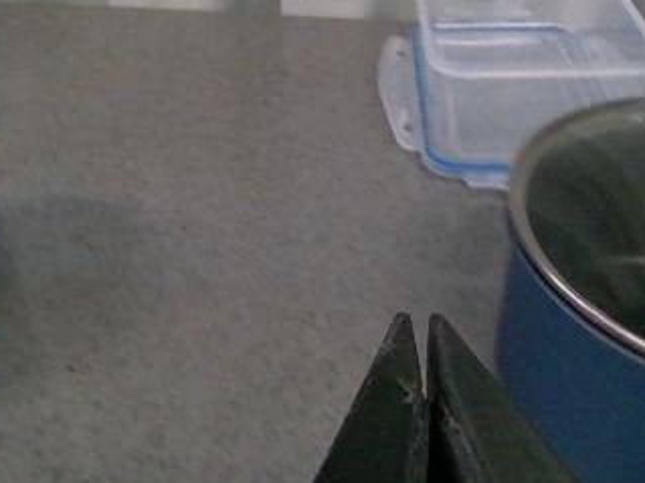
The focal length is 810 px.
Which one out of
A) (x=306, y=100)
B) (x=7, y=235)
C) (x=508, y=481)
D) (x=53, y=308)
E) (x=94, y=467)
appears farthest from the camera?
(x=306, y=100)

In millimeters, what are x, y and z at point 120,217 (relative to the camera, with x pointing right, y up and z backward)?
(-111, 14, -445)

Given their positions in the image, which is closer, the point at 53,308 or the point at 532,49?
the point at 53,308

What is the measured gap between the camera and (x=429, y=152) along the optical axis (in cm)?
47.7

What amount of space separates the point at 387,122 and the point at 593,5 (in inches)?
7.82

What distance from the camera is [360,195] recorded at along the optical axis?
1.515 ft

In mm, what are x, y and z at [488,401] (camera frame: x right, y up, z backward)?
(17, -16, -84)

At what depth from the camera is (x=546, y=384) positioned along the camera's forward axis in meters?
0.297

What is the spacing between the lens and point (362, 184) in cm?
46.9

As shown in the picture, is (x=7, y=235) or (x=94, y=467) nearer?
(x=94, y=467)

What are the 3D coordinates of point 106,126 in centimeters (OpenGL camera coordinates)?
(-14.1, 7.6, -52.3)

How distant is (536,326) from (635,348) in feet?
0.157

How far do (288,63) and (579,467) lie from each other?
0.384 metres

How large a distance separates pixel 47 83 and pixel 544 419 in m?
0.424

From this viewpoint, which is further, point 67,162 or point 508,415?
point 67,162

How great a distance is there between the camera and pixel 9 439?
1.081ft

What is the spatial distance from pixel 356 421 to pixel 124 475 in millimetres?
258

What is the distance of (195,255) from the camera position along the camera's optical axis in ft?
1.376

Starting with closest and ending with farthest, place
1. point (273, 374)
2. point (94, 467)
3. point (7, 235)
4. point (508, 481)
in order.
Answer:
point (508, 481) → point (94, 467) → point (273, 374) → point (7, 235)

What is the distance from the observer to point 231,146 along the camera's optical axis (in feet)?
1.647

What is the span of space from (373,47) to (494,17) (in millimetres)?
108

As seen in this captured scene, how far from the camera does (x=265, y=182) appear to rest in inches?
18.56

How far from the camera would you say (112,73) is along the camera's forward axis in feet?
1.916
